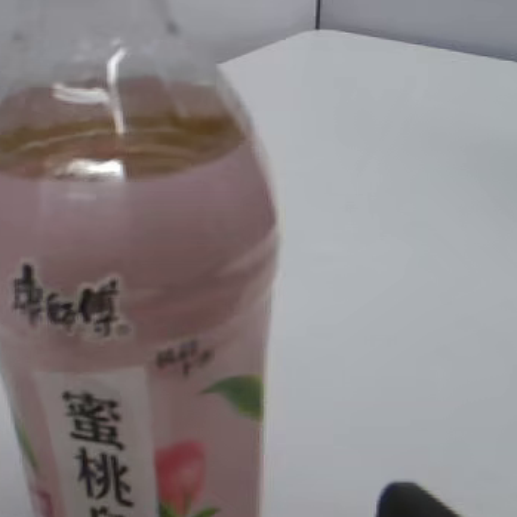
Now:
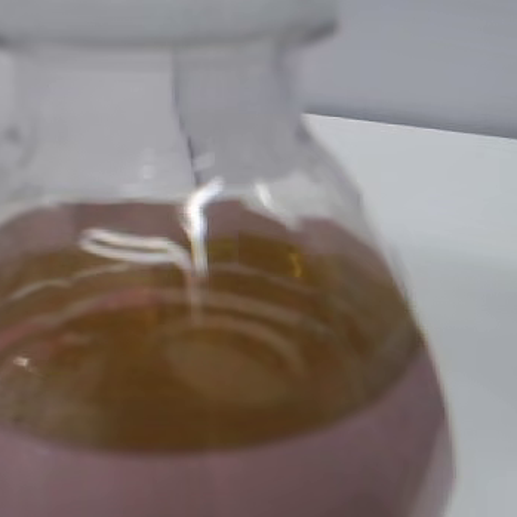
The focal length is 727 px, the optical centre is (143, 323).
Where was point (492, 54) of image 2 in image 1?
out of view
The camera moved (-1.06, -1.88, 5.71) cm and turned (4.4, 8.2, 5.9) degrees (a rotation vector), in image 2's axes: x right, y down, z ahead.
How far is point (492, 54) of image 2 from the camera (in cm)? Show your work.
Same point in image 1: out of view, so can't triangulate
Depth ≈ 57.4 cm
